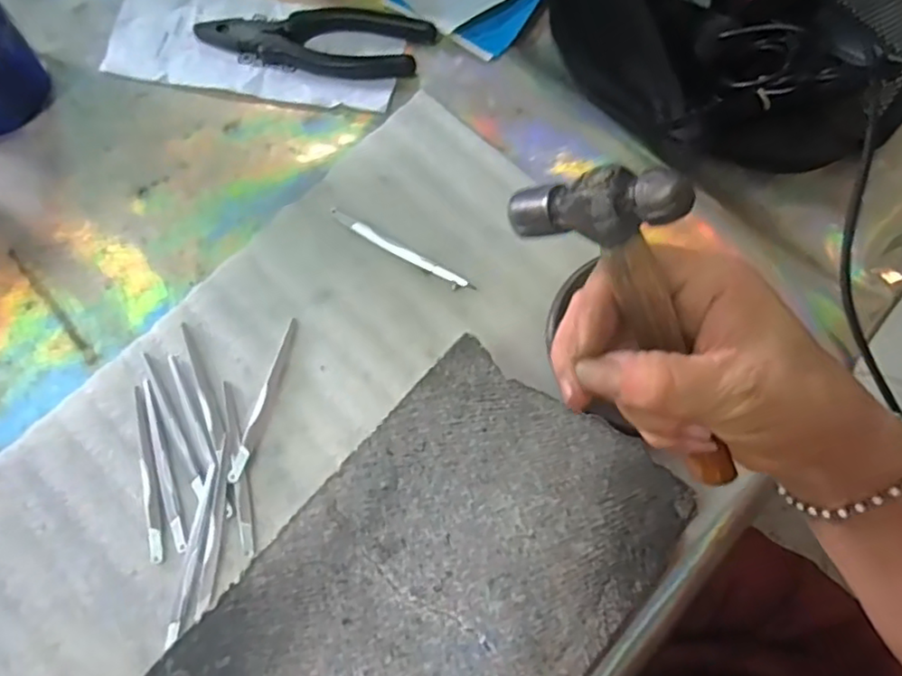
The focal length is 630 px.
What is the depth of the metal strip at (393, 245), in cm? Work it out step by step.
Edges: (331, 210), (473, 289)
Actual size across the line of sight ≈ 10.4 cm
Size in pixels = sqrt((473 - 331)^2 + (289 - 210)^2) = 162 px
Distance from the camera = focal length * actual size / size in pixels = 630 * 10.4 / 162 = 40.4 cm
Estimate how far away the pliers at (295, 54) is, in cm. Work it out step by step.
Edges: (194, 34), (438, 34)
Actual size across the line of sight ≈ 17.1 cm
Size in pixels = 438 - 194 = 244 px
Distance from the camera = focal length * actual size / size in pixels = 630 * 17.1 / 244 = 44.2 cm
